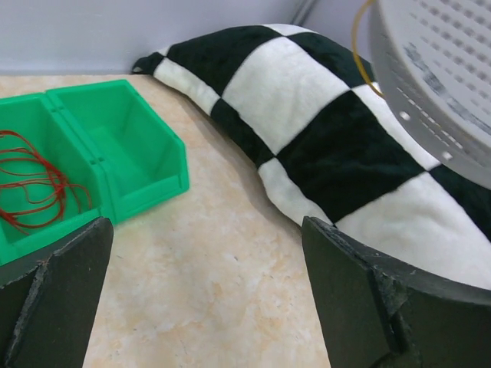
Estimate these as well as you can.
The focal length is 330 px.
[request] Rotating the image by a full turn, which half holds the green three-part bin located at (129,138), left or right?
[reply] left
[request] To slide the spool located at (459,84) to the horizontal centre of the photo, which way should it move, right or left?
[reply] left
